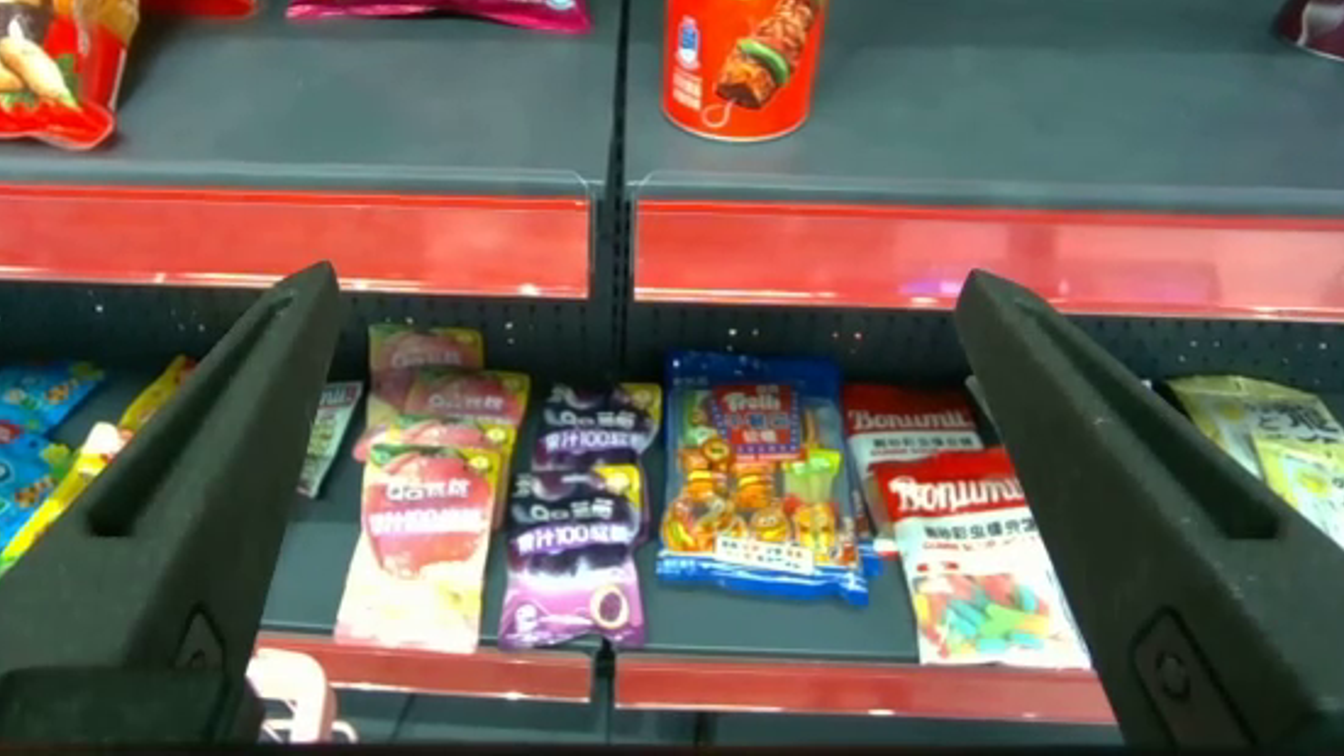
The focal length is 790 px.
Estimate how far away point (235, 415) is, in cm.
9.2
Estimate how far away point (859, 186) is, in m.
0.304
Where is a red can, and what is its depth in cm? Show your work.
Location: (754, 1)
Edge pixels: (666, 3), (824, 11)
Size in pixels = √((824 − 666)² + (11 − 3)²) = 158 px
True size ≈ 6.3 cm
Depth = focal length × true size / size in pixels = 790 × 6.3 / 158 = 31.5 cm
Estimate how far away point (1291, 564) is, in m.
0.076
